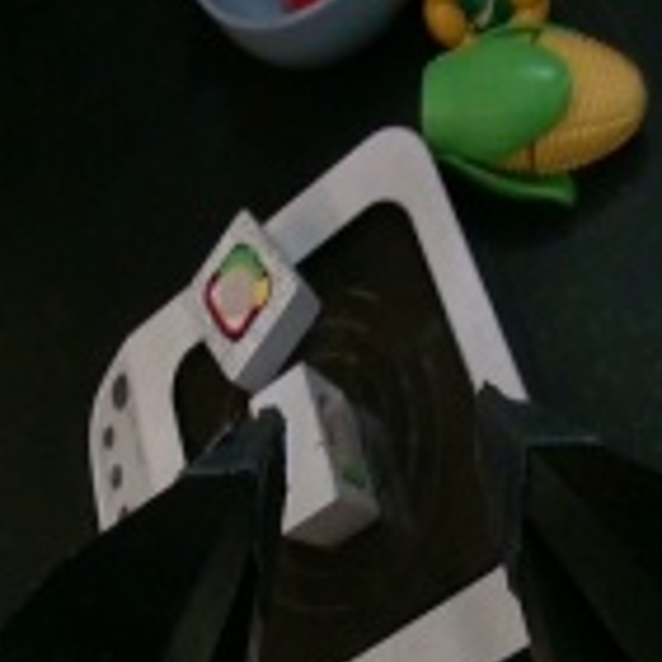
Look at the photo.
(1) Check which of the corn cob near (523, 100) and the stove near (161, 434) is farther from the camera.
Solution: It's the stove.
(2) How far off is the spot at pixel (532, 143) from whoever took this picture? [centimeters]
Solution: Roughly 26.0 cm from the viewpoint.
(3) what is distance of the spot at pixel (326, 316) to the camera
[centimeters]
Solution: That's 28.2 cm.
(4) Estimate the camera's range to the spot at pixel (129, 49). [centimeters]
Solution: Close to 41.1 cm.
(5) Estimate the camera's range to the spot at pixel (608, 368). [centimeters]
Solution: The spot at pixel (608, 368) sits about 26.0 cm away.
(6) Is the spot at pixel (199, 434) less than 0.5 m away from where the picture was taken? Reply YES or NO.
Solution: YES
